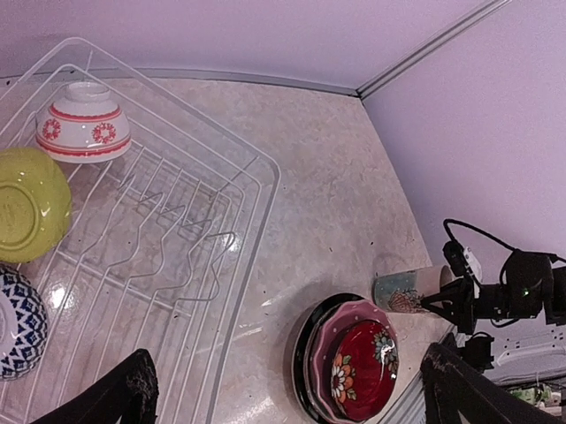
[request] Rotating the image by a half turn, which half holds the lime green bowl at (34, 187), left or right?
[reply] Right
[request] To centre the blue-and-white patterned bowl at (22, 309) in view, should the wrist camera pan left or right?
[reply] Left
[request] Where should a highlight box go to cover the lime green bowl at (34, 187), left or right?
[reply] Left
